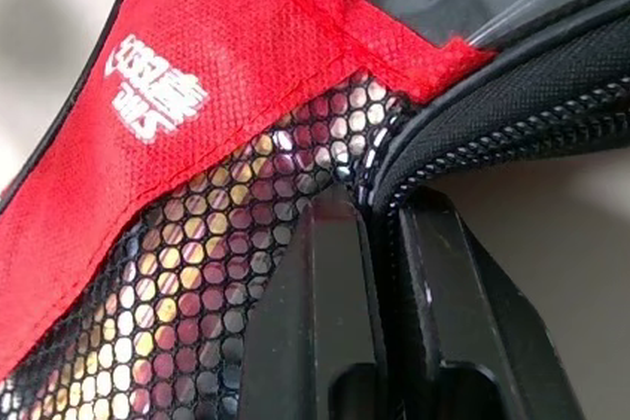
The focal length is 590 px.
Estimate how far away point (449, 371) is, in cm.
6.0
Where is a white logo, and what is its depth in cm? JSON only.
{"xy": [160, 96], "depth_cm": 11.2}
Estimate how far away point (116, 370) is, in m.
0.105
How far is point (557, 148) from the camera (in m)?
0.075
